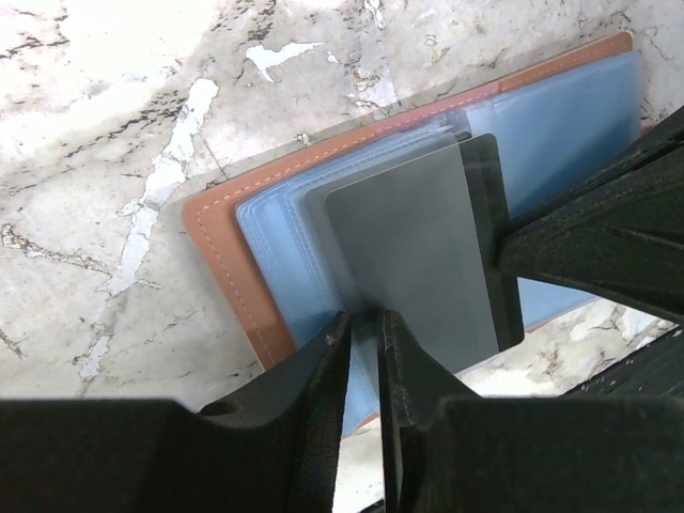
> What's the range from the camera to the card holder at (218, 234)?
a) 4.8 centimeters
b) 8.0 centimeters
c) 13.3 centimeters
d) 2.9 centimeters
c
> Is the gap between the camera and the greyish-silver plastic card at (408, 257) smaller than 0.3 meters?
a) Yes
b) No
a
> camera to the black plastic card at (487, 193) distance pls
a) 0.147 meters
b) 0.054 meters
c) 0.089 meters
a
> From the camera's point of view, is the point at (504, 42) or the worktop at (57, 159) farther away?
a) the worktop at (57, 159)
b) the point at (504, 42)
b
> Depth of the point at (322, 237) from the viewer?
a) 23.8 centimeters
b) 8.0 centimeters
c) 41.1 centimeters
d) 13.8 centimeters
d
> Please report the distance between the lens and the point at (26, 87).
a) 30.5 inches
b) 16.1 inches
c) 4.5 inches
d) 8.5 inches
c
